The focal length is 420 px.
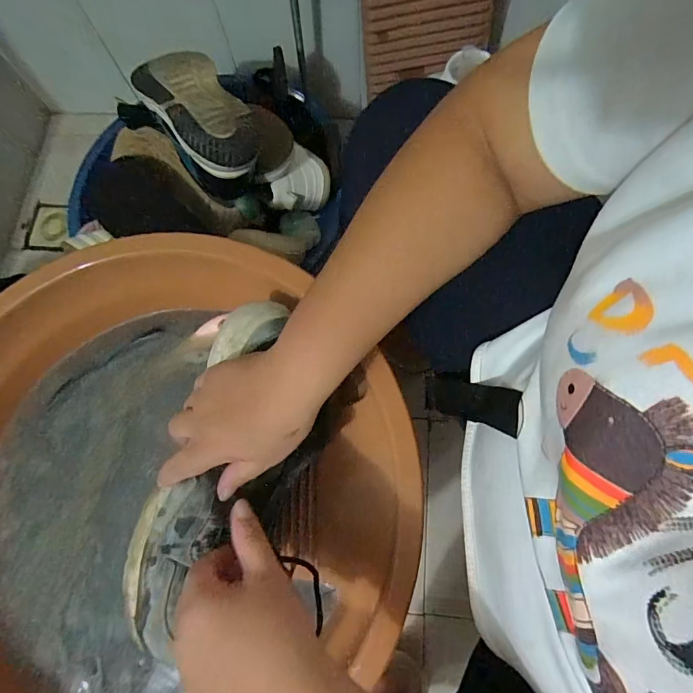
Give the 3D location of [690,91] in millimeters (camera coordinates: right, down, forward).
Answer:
(139, -103, 170)

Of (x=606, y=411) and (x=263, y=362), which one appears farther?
(x=263, y=362)

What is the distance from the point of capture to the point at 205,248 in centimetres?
42.0

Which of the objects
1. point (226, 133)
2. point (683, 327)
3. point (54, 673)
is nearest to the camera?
point (683, 327)

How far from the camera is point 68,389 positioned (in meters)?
0.474

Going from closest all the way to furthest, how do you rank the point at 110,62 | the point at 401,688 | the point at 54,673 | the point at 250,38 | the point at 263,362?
1. the point at 263,362
2. the point at 54,673
3. the point at 401,688
4. the point at 250,38
5. the point at 110,62

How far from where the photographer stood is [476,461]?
0.302m

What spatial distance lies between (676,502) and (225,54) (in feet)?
3.321

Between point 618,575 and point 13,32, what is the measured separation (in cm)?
123.3

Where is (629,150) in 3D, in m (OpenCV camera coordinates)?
(0.136, -0.094, 0.202)

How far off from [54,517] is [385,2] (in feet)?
2.561

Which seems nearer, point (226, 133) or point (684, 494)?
point (684, 494)

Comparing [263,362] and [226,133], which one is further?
[226,133]

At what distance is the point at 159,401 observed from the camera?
0.468 meters

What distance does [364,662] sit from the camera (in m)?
0.313

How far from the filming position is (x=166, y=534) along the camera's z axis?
0.982 feet

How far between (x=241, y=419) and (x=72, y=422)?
0.293 meters

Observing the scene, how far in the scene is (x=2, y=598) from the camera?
409mm

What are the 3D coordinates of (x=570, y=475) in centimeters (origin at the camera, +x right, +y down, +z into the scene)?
(10.0, 5.8, 18.5)

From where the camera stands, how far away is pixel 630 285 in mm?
178

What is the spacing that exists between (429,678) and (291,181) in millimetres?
768

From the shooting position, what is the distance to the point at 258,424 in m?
0.285

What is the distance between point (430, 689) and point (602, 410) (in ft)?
2.095
